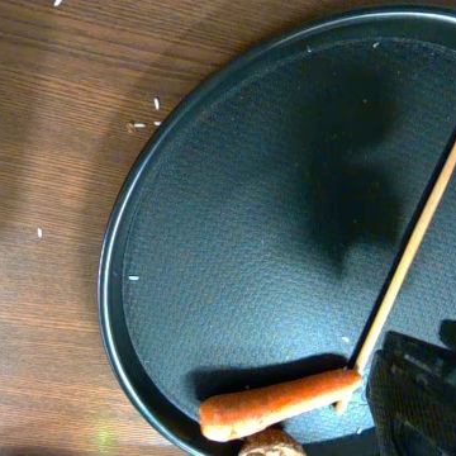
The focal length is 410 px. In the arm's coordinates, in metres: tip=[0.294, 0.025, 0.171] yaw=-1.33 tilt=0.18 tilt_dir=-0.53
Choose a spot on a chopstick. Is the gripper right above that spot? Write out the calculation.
Chopstick: at (414, 247)
Where the gripper would land: (145, 192)
Offset right in the image ~ 0.198 m
Offset up in the image ~ -0.048 m
Image right, in the arm's axes = (cos(yaw), sin(yaw)) = (cos(-1.33), sin(-1.33)) = (0.238, -0.971)
Image up, in the arm's axes = (-sin(yaw), cos(yaw)) = (0.971, 0.238)
Move = offset right * image right + offset up * image up = 0.198 * (0.238, -0.971) + (-0.048) * (0.971, 0.238) = (0.001, -0.204) m
Goal = tip + move = (0.294, 0.025) + (0.001, -0.204) = (0.295, -0.179) m
Distance to move = sqrt(0.001**2 + (-0.204)**2) = 0.204 m
Lined up (within 0.02 m)? 0.204 >= 0.02, so no
